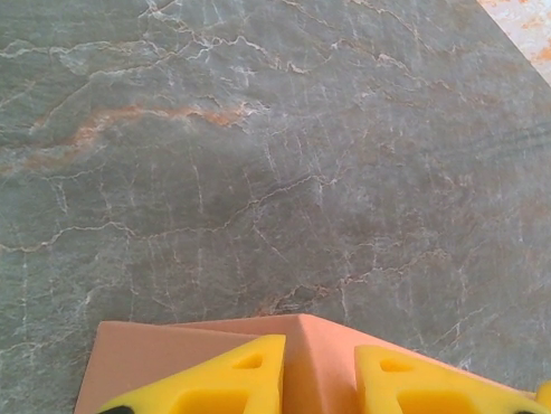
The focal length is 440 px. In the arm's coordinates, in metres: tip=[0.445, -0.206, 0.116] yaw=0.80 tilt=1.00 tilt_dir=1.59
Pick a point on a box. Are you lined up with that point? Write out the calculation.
Box: at (143, 361)
Where the gripper would land if lowered straight down: (322, 363)
Offset right in the picture ~ -0.009 m
Offset up in the picture ~ -0.006 m
Picture right, in the arm's axes = (cos(yaw), sin(yaw)) = (cos(0.80), sin(0.80)) = (0.697, 0.717)
Picture up, in the arm's axes = (-sin(yaw), cos(yaw)) = (-0.717, 0.697)
Move = offset right * picture right + offset up * picture up = -0.009 * (0.697, 0.717) + (-0.006) * (-0.717, 0.697) = (-0.002, -0.011) m
Target = tip + move = (0.445, -0.206) + (-0.002, -0.011) = (0.443, -0.217) m
Length of the move = sqrt((-0.002)**2 + (-0.011)**2) = 0.011 m
Lined up (within 0.02 m)? 0.011 < 0.02, so yes
